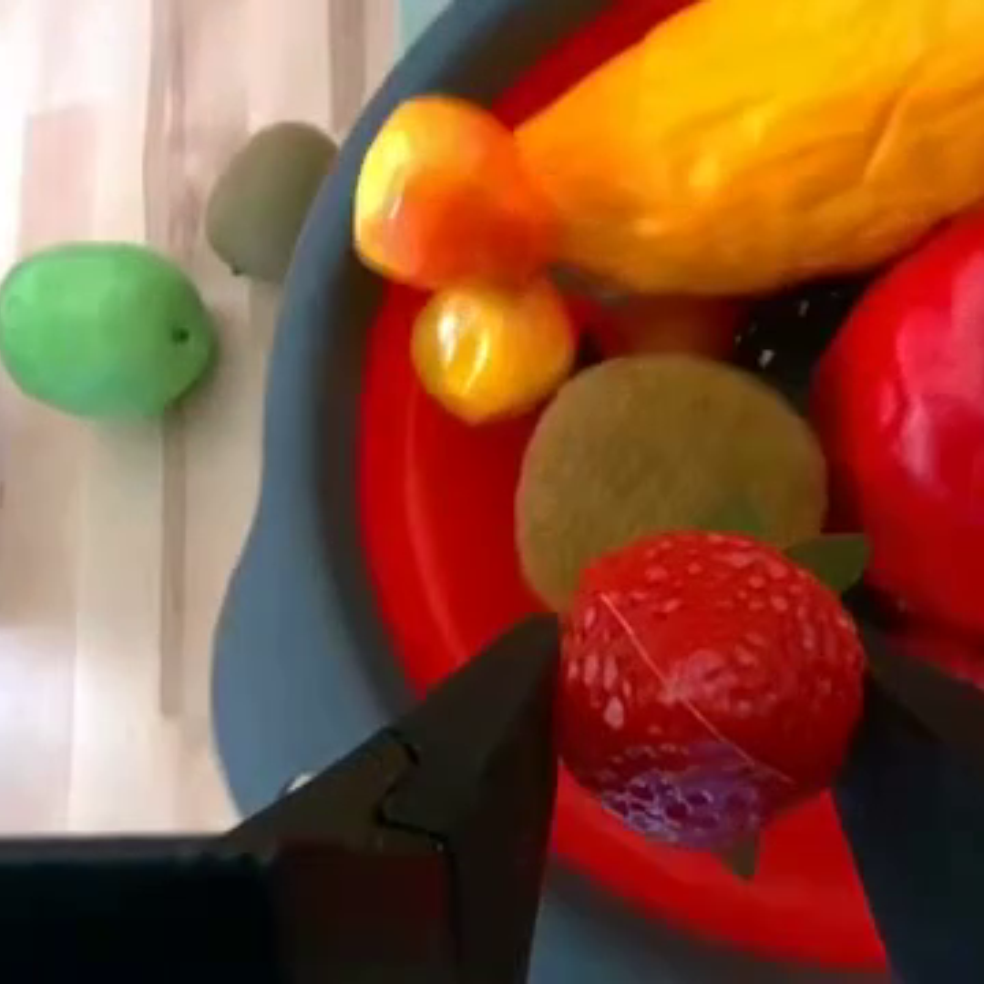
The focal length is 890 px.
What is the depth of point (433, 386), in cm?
16.5
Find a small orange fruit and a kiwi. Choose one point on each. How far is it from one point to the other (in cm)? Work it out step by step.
Small orange fruit: pixel (452, 214), depth ≈ 14.0 cm
Kiwi: pixel (671, 438), depth ≈ 14.2 cm
Offset in the image plane ≈ 5.0 cm
Depth offset = 14.2 - 14.0 = 0.2 cm
Distance = √(offset in the image plane² + depth offset²) = √(5.0² + 0.2²) = 5.0 cm
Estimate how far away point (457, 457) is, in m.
0.174
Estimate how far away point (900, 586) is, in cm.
15.3
